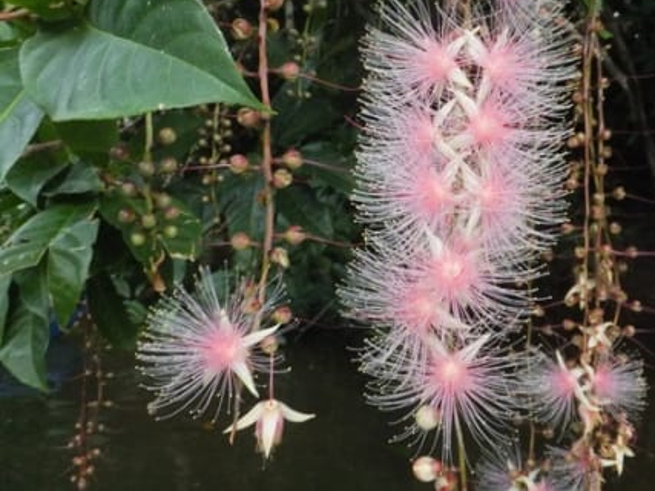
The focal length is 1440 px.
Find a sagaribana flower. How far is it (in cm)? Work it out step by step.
Location: (201, 347)
Edges: (151, 413), (252, 287)
Span in the image = √((252 - 151)² + (413 - 287)²) = 161 px
Actual span ≈ 8.5 cm
Distance = focal length · actual span / span in the image = 1440 · 8.5 / 161 = 76.0 cm
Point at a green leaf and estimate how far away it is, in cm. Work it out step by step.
Location: (131, 48)
Edges: (20, 60), (223, 39)
Span in the image = √((223 - 20)² + (60 - 39)²) = 204 px
Actual span ≈ 9.2 cm
Distance = focal length · actual span / span in the image = 1440 · 9.2 / 204 = 64.9 cm
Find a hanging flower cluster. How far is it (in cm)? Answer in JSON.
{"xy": [460, 192], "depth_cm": 73.7}
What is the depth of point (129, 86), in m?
0.633
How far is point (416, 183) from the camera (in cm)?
76.9
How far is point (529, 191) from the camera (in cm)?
80.4
